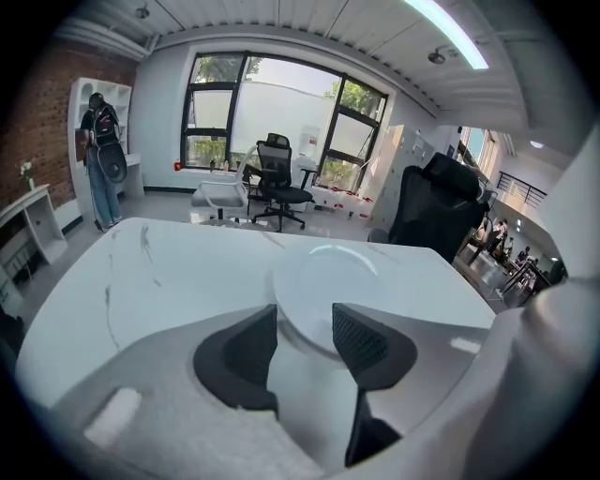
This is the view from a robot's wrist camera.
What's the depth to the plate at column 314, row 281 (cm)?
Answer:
14.8cm
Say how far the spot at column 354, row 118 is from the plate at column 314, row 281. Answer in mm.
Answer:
3093mm
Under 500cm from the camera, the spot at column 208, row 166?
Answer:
yes
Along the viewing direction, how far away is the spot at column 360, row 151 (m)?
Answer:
2.461m
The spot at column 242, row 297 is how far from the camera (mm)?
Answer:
113mm
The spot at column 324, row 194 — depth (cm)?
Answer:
235.3cm
